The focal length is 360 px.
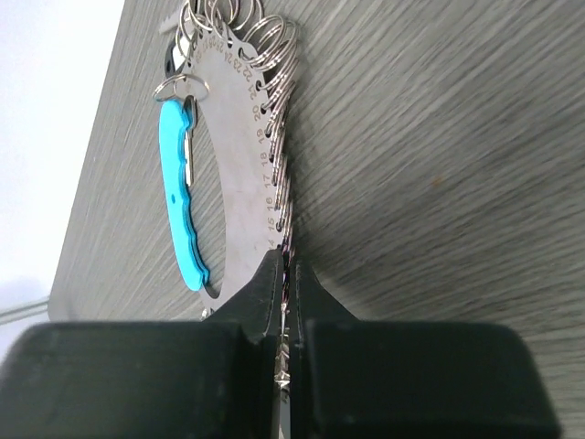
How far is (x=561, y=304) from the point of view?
87 millimetres

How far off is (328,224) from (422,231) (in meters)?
0.038

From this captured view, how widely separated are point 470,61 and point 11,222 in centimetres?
58.6

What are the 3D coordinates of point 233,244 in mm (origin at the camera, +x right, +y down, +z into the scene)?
(-31, 13, 183)

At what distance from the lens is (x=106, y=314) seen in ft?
1.361

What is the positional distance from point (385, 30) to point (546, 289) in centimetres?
8.5

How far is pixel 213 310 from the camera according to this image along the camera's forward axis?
212 millimetres

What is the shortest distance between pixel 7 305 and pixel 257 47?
94.1 centimetres

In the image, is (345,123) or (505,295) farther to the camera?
(345,123)

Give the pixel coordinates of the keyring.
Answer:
(233,174)

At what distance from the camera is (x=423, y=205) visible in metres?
0.109

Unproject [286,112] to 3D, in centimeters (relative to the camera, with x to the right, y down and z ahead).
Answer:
(-0.3, -4.3, 14.3)

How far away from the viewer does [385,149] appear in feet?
0.378

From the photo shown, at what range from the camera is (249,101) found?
15.0cm

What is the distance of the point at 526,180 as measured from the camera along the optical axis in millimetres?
88

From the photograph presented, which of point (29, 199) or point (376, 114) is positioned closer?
point (376, 114)

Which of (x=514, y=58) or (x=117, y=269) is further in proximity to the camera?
(x=117, y=269)

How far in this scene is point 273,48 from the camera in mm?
135
